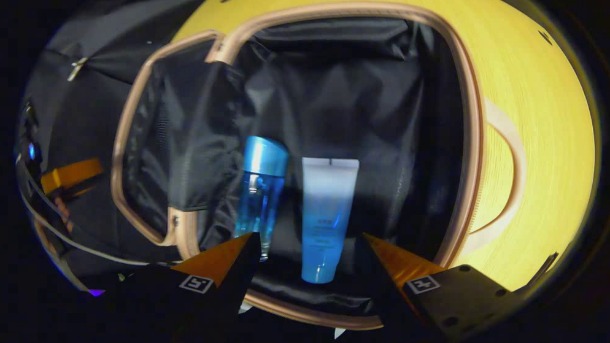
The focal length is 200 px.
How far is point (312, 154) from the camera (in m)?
0.221
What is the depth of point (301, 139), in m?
0.228
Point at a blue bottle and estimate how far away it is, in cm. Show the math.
Position in the image: (266, 159)
Edge pixels: (240, 196), (278, 201)
Apparent size = sqrt((278 - 240)^2 + (201 - 196)^2) = 38 px
Actual size: about 4.0 cm
Depth = focal length * actual size / apparent size = 200 * 4.0 / 38 = 21.1 cm
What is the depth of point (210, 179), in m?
0.192
